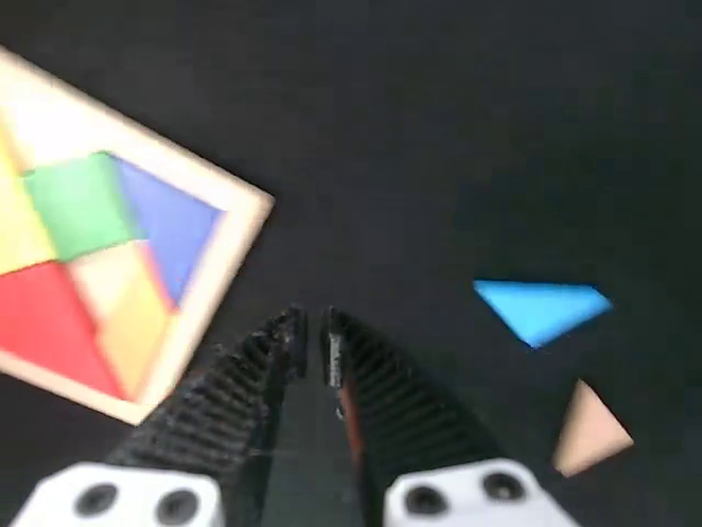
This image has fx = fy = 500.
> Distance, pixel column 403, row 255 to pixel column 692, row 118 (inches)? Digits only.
4.7
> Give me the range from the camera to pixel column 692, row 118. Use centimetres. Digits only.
18.8
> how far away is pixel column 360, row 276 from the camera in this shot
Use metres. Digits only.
0.205
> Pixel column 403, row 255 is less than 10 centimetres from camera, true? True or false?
False.
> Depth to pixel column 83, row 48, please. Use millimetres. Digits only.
178
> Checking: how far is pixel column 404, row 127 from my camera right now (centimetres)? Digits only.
19.1
